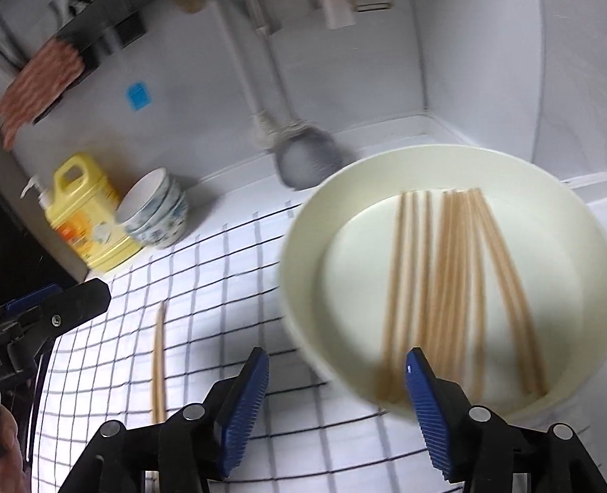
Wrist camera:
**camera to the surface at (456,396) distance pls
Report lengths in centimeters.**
7 cm.

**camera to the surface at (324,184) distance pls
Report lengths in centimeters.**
29 cm.

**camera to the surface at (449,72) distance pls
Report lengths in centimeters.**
34 cm.

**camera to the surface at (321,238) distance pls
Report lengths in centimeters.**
30 cm.

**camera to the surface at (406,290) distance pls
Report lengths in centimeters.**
25 cm.

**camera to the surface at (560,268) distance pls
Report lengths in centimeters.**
20 cm.

